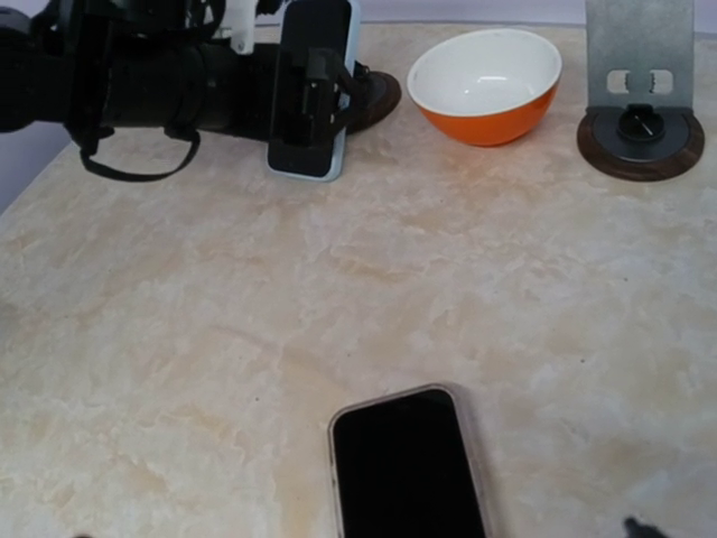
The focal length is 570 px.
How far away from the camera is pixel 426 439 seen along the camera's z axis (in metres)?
0.293

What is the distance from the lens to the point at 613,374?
29.3 centimetres

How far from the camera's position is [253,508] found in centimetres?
30.7

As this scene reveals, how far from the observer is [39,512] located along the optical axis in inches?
13.58

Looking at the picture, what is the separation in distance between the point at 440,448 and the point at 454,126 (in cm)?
22.8

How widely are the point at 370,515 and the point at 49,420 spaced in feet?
0.875

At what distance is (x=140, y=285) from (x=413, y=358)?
248 mm

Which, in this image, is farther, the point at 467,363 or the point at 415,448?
the point at 467,363

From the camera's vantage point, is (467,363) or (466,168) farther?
(466,168)

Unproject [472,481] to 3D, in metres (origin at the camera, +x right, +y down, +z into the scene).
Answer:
(0.059, 0.105, 0.272)

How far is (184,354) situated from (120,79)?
0.196 metres

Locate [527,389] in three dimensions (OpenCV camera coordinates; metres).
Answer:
(0.096, 0.066, 0.304)

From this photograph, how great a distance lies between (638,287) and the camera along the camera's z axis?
32.0 cm

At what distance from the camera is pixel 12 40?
24.7cm

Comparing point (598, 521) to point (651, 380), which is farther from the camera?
point (651, 380)

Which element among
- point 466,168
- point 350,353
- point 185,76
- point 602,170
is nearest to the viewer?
point 185,76

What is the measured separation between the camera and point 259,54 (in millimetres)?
362

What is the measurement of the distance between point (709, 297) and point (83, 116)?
1.212 ft

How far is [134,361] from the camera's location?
0.407 meters

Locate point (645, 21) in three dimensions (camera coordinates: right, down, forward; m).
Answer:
(0.184, -0.155, 0.318)

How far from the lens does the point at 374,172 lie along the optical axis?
457mm

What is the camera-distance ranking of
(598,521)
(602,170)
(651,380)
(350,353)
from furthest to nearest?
1. (602,170)
2. (350,353)
3. (651,380)
4. (598,521)

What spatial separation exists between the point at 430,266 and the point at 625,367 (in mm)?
142
